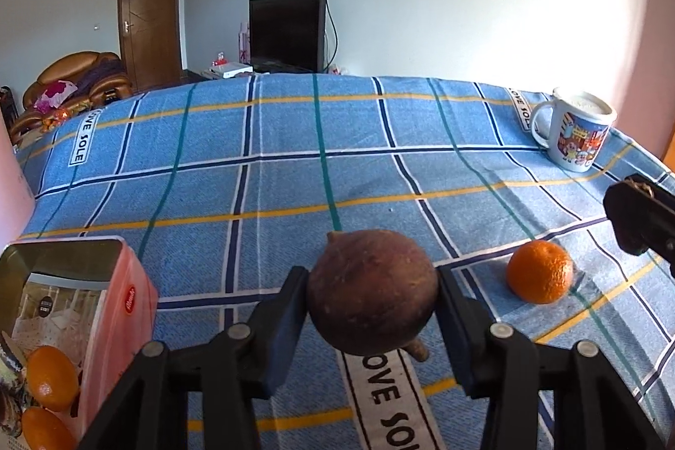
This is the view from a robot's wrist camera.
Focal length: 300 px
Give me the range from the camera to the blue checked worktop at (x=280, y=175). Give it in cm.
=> Depth: 27.2 centimeters.
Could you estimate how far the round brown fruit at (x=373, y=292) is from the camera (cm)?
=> That's 8.9 centimeters.
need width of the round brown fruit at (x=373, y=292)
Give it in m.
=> Best guess: 0.044 meters.
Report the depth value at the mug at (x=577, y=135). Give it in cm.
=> 31.8 centimeters from the camera.
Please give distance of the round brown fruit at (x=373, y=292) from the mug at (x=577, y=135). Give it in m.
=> About 0.368 meters, straight-line.
